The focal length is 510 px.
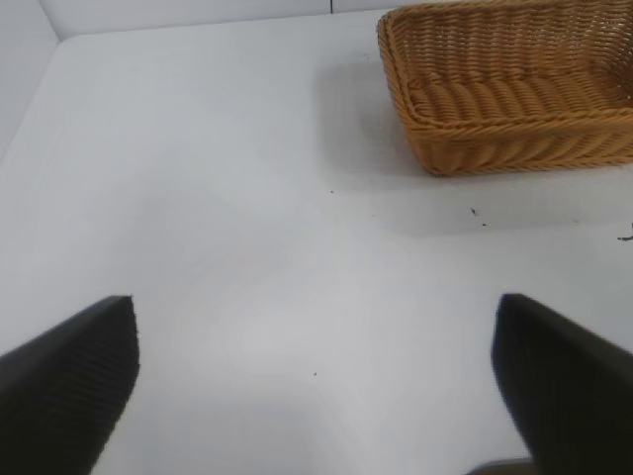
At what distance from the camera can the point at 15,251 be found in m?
0.404

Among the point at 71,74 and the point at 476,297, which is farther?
the point at 71,74

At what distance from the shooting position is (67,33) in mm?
609

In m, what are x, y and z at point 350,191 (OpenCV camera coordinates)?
(0.024, -0.028, 0.437)

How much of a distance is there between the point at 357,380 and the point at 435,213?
156mm

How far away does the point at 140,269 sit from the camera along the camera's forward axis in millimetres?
392

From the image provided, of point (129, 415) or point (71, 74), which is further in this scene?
point (71, 74)

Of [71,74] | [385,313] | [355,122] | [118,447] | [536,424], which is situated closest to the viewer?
[536,424]

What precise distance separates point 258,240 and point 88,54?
13.51 inches

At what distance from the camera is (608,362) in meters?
0.086

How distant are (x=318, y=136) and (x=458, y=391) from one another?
0.855 feet

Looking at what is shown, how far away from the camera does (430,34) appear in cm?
48.5

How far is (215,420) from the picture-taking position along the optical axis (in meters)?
0.323

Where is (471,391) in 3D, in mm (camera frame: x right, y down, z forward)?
(97, 109, 334)

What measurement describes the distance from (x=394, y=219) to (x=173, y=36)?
0.366 metres

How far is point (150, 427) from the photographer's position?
321 millimetres

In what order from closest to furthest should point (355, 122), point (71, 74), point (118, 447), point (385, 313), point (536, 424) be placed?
1. point (536, 424)
2. point (118, 447)
3. point (385, 313)
4. point (355, 122)
5. point (71, 74)

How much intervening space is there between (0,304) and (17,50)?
27.4 cm

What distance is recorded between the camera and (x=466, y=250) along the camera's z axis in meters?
0.397

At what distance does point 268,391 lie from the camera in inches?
13.13

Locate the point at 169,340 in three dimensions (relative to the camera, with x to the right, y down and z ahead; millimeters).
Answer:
(-106, 81, 357)

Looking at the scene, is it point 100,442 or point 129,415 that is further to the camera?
point 129,415

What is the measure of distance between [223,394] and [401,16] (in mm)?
358
